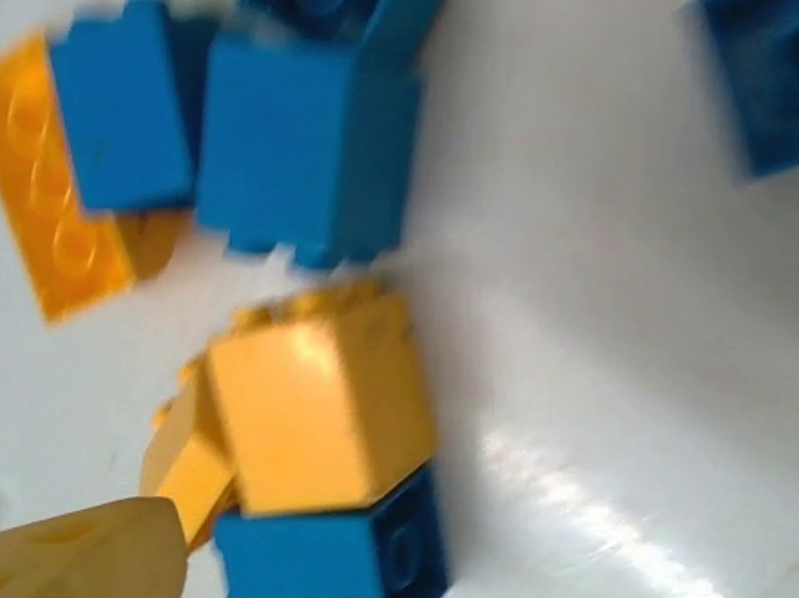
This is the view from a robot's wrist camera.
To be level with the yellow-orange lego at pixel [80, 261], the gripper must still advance 83 mm.
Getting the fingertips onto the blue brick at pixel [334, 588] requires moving 37 mm left, 51 mm down and 34 mm forward.
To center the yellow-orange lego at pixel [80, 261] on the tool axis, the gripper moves 103 mm left and 0 mm up.
